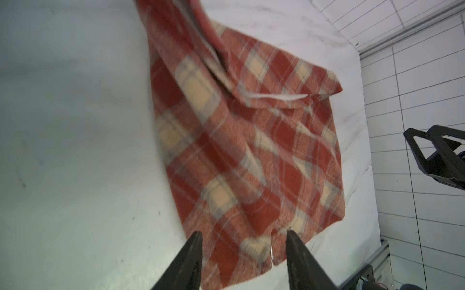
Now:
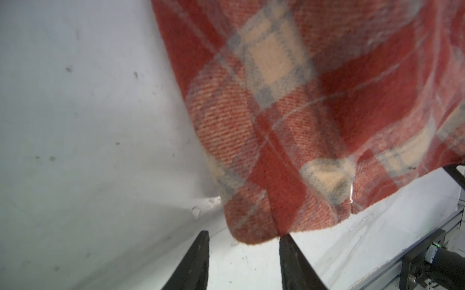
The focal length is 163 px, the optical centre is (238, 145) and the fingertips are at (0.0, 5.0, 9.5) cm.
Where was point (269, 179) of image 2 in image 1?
[219, 257]
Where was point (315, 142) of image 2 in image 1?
[245, 229]
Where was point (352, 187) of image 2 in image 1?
[272, 249]
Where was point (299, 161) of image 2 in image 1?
[239, 239]
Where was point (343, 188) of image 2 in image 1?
[265, 251]
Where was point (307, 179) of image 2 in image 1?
[244, 249]
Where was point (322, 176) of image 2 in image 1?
[254, 245]
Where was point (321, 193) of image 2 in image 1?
[252, 257]
